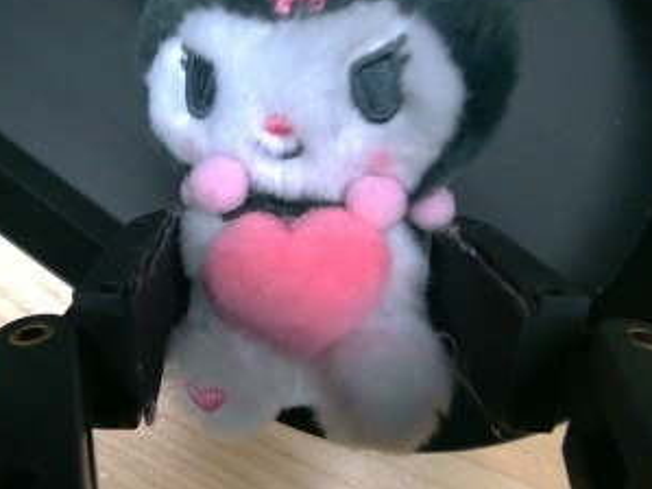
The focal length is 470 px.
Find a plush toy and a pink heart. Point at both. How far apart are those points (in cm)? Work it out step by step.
Plush toy: at (332, 70), depth ≈ 7.4 cm
Pink heart: at (293, 278), depth ≈ 7.1 cm
Offset across the image ≈ 3.3 cm
Depth offset = 7.4 - 7.1 = 0.3 cm
Straight-line distance = √(offset across the image² + depth offset²) = √(3.3² + 0.3²) = 3.3 cm
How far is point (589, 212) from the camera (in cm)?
12.6
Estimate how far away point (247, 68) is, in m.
0.084
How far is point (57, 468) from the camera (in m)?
0.047
